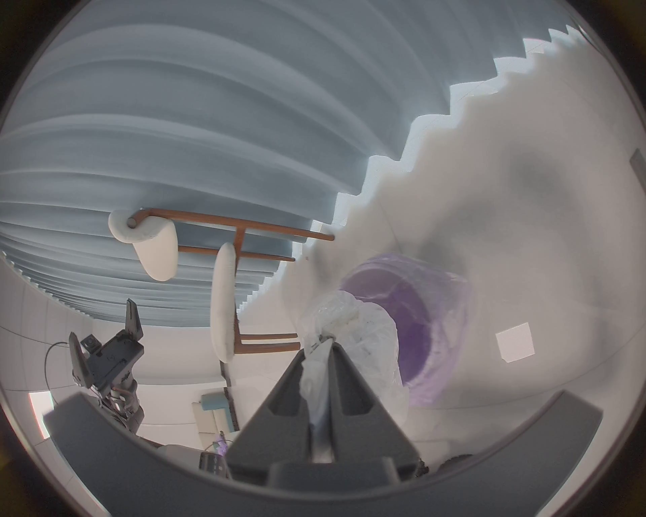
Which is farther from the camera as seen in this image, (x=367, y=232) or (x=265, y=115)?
(x=367, y=232)

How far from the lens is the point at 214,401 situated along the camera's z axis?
7.508 feet

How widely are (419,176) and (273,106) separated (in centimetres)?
45.9

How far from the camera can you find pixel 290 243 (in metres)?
0.96

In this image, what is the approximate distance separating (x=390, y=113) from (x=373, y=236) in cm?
39.5

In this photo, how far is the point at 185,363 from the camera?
7.987 ft

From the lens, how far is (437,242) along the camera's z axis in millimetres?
417

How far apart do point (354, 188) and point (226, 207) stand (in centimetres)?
47.6

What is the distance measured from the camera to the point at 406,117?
42.4 centimetres

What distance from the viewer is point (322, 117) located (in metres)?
0.40

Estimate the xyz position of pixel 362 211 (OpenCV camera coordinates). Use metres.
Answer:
(0.151, -0.182, 0.647)

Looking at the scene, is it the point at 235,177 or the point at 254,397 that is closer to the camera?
the point at 235,177

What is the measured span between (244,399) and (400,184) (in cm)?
276.0

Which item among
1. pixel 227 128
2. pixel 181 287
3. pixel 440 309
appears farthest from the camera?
pixel 181 287

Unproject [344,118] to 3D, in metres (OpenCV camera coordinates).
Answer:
(0.056, -0.352, 0.367)

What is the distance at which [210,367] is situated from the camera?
269.5 centimetres

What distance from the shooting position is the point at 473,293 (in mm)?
331

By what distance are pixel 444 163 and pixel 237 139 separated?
0.56 metres

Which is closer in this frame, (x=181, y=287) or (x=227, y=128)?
(x=227, y=128)

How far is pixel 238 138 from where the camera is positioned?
1.121 ft

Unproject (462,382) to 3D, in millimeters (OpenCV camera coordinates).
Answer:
(345, 304, 298)

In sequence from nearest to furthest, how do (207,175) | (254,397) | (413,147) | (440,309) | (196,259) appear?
(440,309) < (207,175) < (413,147) < (196,259) < (254,397)

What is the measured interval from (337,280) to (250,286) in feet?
2.81
